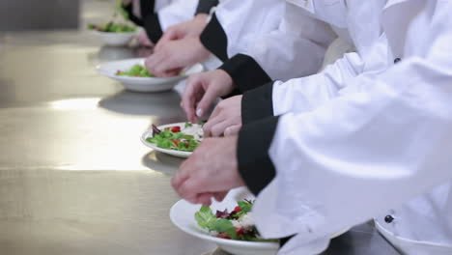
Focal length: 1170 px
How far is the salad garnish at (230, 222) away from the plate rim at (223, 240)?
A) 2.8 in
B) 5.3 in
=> A)
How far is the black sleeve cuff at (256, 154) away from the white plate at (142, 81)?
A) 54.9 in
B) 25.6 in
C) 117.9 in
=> A)
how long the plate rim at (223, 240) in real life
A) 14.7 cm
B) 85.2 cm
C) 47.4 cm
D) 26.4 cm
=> D)
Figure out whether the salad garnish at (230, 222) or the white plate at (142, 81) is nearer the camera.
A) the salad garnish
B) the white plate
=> A)
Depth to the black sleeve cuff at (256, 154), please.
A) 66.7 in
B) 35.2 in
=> A)
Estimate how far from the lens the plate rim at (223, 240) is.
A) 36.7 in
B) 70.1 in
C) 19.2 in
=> B)
